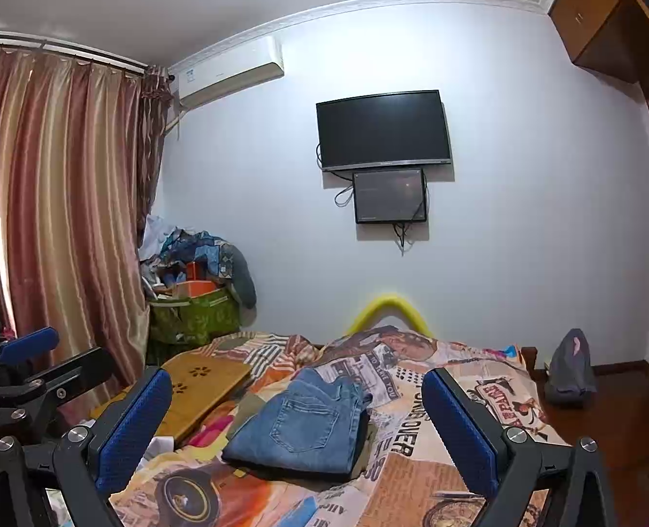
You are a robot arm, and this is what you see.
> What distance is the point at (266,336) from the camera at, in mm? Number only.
1326
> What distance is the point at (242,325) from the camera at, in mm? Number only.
2047
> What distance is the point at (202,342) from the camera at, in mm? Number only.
1632
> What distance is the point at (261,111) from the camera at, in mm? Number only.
1821
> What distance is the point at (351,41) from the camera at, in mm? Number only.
1561
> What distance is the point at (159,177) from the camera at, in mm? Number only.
2127
